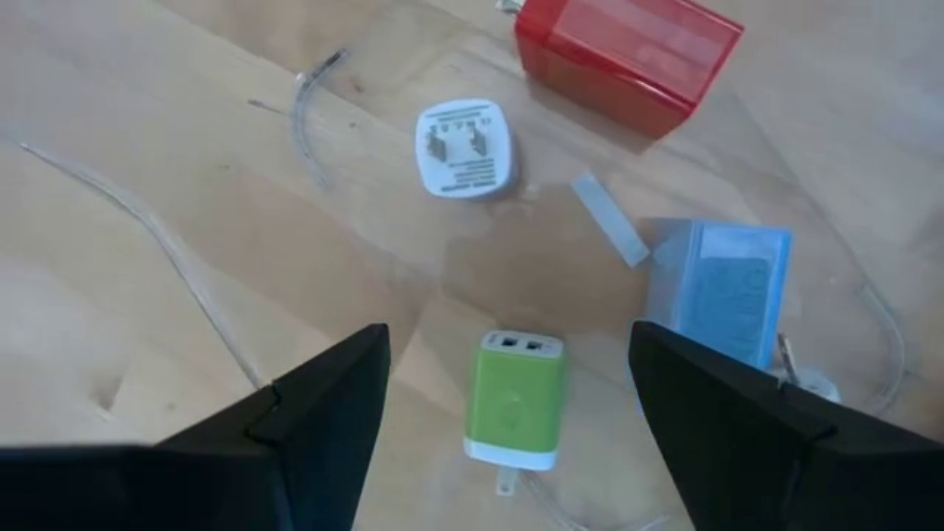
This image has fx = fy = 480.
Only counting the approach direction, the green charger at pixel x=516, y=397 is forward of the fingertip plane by 3.5cm.
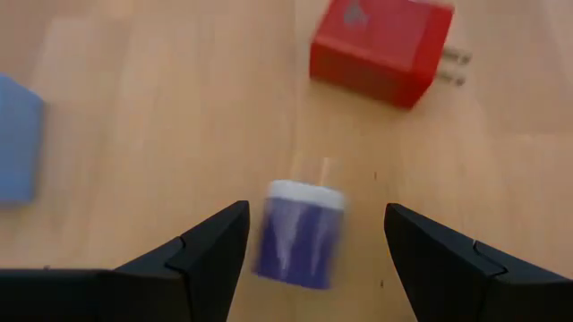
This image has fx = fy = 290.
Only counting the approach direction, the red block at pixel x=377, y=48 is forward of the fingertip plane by 3.3cm.
